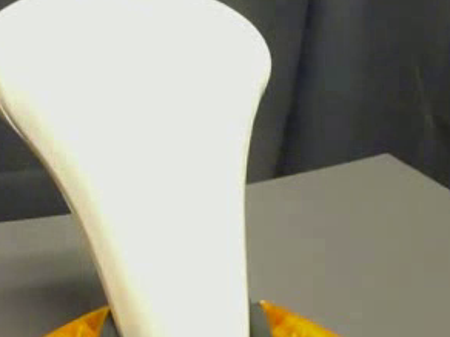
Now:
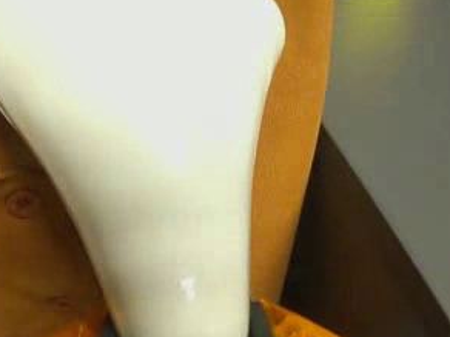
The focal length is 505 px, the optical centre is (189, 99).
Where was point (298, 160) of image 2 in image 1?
out of view
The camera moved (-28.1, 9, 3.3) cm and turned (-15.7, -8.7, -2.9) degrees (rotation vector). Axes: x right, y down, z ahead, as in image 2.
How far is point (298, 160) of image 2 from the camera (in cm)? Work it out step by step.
Same point in image 1: out of view, so can't triangulate
Depth by eye ≈ 21.3 cm
